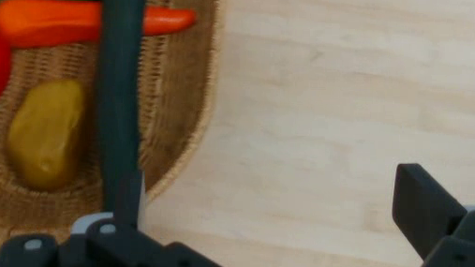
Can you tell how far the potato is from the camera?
435 millimetres.
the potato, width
59 millimetres.
